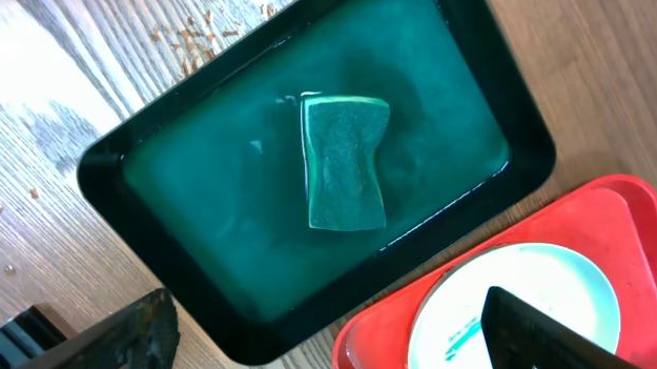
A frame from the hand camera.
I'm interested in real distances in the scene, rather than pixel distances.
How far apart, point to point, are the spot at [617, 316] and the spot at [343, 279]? approx. 24.3 centimeters
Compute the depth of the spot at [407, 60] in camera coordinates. approx. 24.7 centimeters
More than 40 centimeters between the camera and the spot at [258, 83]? no
